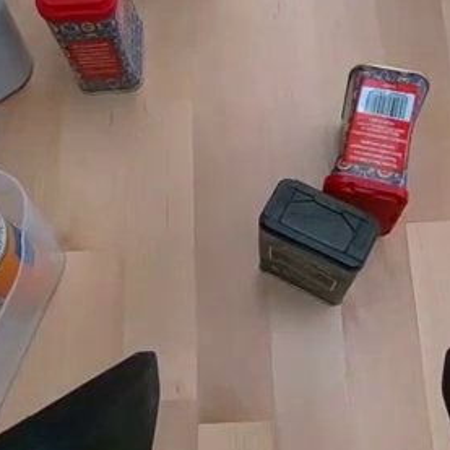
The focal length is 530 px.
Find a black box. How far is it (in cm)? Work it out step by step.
Pixel: (319, 234)
Opposite edges: (261, 215), (363, 266)
Apparent size = sqrt((363 - 261)^2 + (266 - 215)^2) = 114 px
Actual size ≈ 5.7 cm
Distance = focal length * actual size / apparent size = 530 * 5.7 / 114 = 26.5 cm
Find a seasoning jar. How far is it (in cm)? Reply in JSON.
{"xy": [95, 23], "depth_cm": 31.5}
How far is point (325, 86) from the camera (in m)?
0.38
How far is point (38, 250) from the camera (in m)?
0.32
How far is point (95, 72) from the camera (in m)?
0.36
